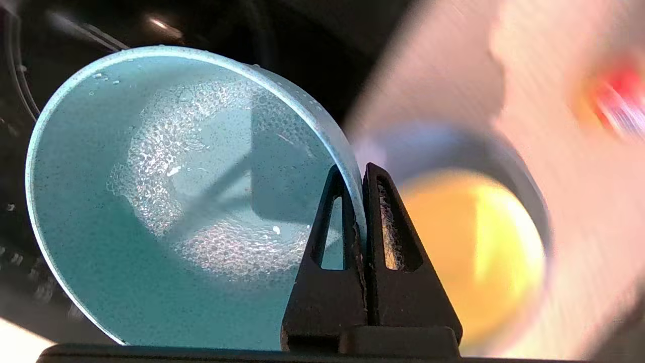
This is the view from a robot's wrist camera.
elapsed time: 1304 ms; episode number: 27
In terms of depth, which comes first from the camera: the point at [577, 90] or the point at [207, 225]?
The point at [207, 225].

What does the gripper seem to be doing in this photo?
gripping a container's rim

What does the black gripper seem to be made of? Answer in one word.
plastic

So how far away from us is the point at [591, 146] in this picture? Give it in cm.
25.2 cm.

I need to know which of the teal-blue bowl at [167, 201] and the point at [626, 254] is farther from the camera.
The point at [626, 254].

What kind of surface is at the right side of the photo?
a light-coloured, pinkish countertop or tabletop

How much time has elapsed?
The elapsed time is 1304 ms.

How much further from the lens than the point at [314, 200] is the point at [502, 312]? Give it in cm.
9.9 cm.

